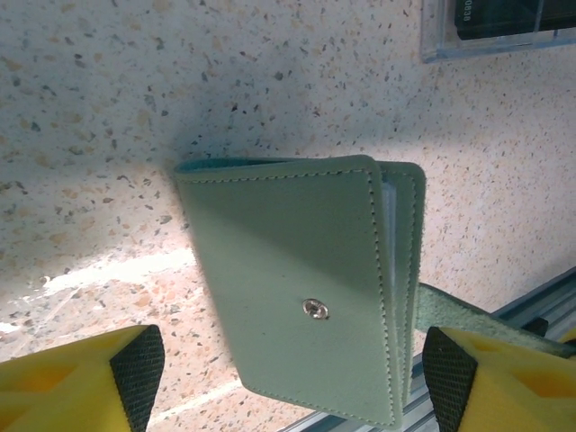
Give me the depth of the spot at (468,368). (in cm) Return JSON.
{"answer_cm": 7.2}
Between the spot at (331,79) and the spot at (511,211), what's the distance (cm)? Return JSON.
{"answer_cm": 23.1}
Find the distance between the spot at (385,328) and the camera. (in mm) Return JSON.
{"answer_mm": 108}
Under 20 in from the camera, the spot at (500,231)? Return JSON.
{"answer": true}
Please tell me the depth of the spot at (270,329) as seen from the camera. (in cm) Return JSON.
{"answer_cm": 13.3}
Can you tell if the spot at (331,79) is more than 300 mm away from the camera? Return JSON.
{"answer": false}
